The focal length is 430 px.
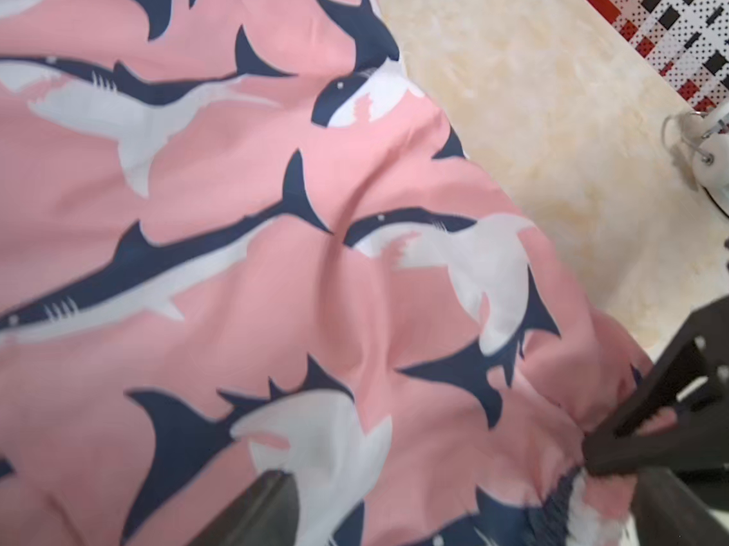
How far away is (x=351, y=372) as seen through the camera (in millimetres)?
215

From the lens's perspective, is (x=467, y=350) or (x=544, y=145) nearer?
(x=467, y=350)

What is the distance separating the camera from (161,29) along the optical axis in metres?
0.276

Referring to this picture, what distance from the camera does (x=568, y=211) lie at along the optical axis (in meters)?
0.325

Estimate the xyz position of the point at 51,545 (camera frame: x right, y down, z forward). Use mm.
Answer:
(-107, 89, 185)

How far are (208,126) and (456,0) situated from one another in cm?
28.9

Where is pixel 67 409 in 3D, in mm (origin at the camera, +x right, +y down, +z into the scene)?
(-109, 48, 196)

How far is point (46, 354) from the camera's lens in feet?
0.659

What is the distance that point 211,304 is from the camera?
22.1 cm

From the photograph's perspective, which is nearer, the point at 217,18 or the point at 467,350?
the point at 467,350

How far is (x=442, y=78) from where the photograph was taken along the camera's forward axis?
1.155 feet

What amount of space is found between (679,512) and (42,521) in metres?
0.208

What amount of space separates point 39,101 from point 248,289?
0.129 meters

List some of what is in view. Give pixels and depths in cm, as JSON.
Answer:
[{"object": "fabric", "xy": [170, 206], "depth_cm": 23.5}]

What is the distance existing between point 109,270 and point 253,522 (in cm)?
15.8

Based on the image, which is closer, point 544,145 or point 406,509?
point 406,509

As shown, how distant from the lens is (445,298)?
225mm

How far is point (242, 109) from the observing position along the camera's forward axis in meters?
0.271
